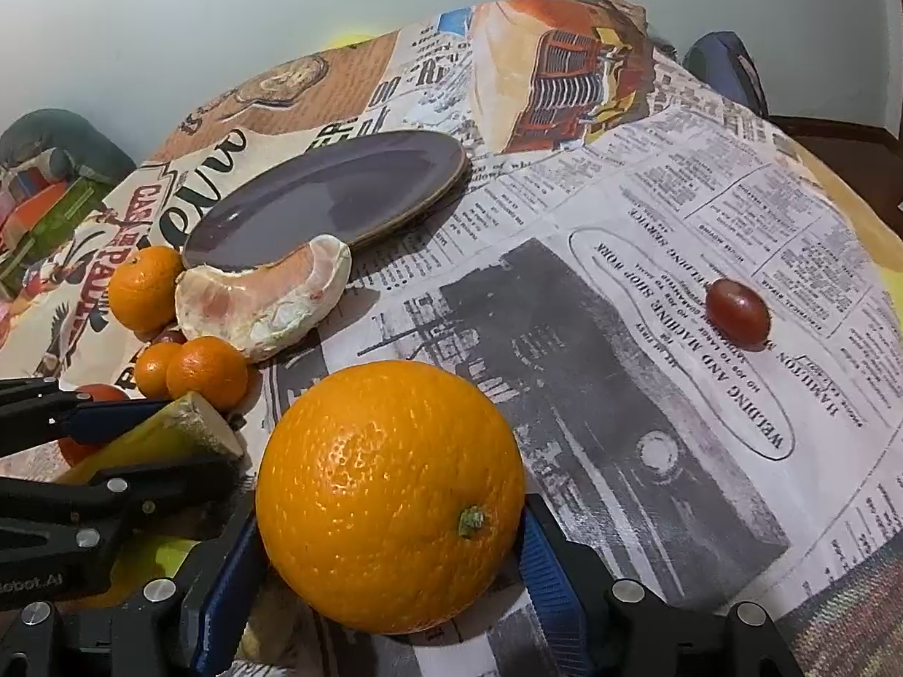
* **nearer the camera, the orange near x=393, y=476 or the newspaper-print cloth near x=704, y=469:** the orange
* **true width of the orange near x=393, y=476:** 59 millimeters
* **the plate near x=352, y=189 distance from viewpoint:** 282 millimeters
